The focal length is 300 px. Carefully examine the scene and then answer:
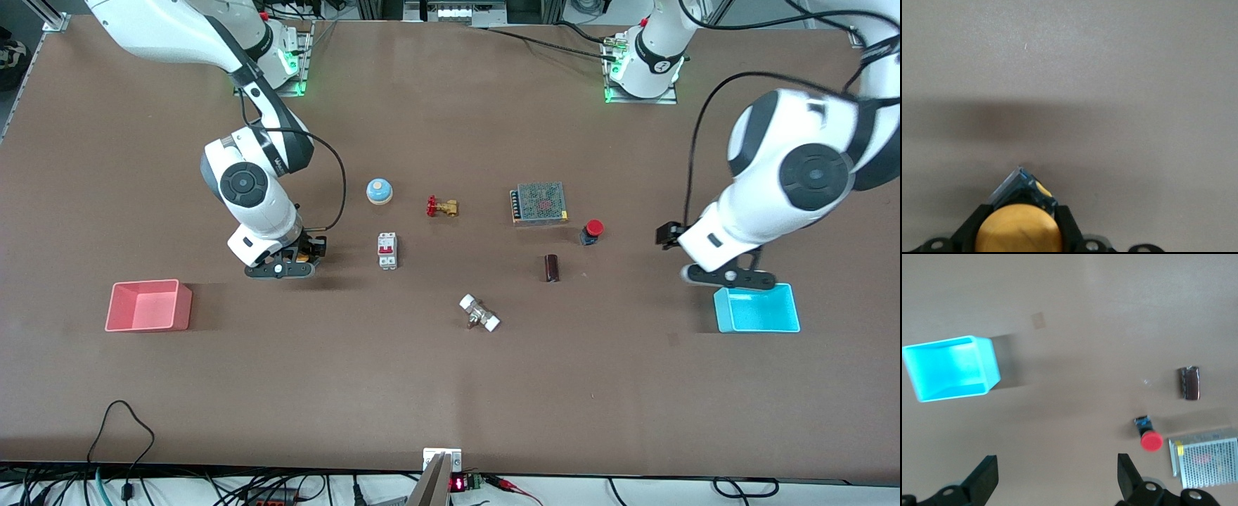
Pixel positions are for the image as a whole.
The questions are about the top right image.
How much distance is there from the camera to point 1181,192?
0.812 ft

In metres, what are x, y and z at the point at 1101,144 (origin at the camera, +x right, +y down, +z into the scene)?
(0.024, 0.014, 0.230)

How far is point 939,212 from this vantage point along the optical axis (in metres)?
0.219

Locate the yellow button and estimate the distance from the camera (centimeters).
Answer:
(1017, 246), 13.1 centimeters

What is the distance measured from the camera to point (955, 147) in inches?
8.39

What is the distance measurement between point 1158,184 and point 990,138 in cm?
13.8

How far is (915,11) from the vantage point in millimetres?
193

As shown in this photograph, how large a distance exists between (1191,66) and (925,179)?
21.9cm

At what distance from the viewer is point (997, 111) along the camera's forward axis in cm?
21.3

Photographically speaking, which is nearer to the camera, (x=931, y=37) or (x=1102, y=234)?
(x=931, y=37)

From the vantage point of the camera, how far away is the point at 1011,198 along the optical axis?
0.169 m

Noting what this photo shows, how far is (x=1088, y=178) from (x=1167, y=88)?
93mm

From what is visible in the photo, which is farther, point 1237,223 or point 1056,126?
point 1237,223

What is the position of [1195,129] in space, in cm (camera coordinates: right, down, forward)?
(9.8, 0.3, 24.1)

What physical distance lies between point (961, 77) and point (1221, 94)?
200 millimetres

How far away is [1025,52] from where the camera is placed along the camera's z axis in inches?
8.26

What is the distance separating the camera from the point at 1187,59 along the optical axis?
23.0 cm

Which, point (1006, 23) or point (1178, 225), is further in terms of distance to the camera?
point (1178, 225)
